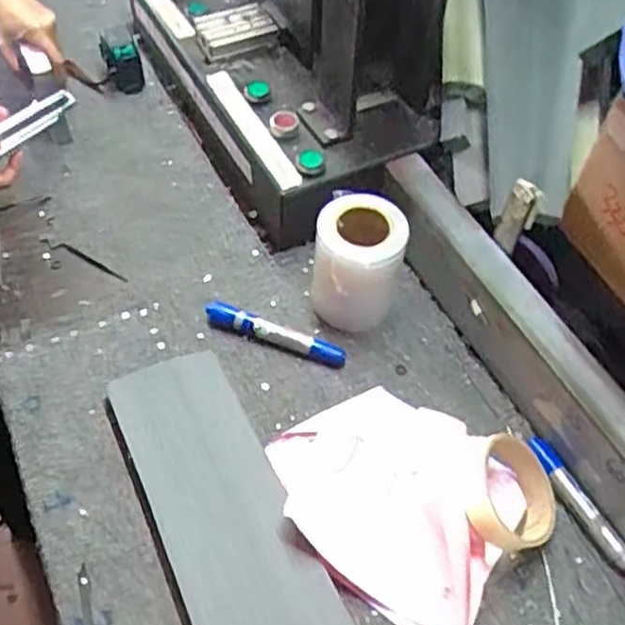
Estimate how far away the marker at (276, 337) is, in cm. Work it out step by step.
Edges: (205, 310), (346, 358)
Real span parallel to the image plane: about 13.9 cm
Apparent span = sqrt((346 - 205)^2 + (358 - 310)^2) = 149 px
Focal length: about 720 px
Depth = focal length * real span / apparent span = 720 * 13.9 / 149 = 67.2 cm
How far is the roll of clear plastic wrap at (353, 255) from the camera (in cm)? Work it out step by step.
Edges: (359, 193), (359, 332)
Real span parallel to the image plane: about 12.7 cm
Apparent span = 332 - 193 = 139 px
Depth = focal length * real span / apparent span = 720 * 12.7 / 139 = 65.8 cm
